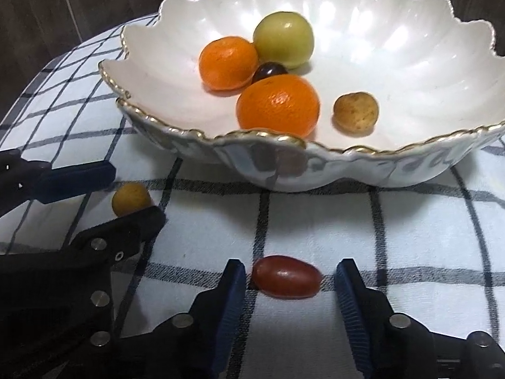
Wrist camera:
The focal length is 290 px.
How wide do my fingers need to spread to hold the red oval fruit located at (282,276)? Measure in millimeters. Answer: 19 mm
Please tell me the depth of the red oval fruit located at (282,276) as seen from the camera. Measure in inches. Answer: 4.6 in
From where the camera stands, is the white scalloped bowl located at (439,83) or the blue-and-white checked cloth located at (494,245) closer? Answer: the blue-and-white checked cloth
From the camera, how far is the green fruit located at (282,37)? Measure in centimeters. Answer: 18.6 cm
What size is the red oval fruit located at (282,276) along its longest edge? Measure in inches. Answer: 1.2 in
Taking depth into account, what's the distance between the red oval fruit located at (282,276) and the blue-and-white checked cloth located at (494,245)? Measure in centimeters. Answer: 11.9 cm
